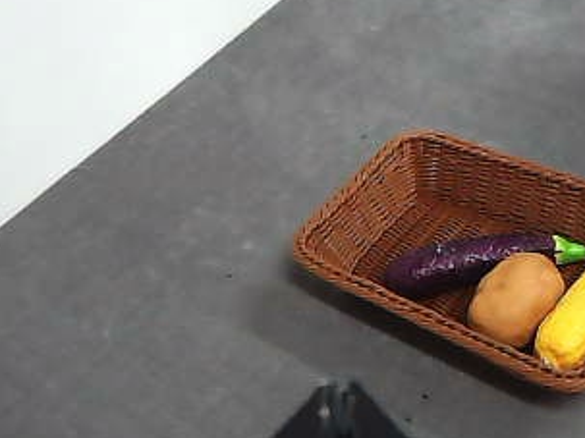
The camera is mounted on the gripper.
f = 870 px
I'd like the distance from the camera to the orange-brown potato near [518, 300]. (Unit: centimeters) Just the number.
65.1
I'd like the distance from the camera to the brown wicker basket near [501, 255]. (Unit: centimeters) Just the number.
70.0
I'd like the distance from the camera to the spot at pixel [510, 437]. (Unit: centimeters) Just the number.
62.3
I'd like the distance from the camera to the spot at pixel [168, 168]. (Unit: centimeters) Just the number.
95.9
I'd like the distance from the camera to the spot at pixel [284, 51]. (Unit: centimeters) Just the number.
106.8
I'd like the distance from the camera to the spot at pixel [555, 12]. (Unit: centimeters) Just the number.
99.0
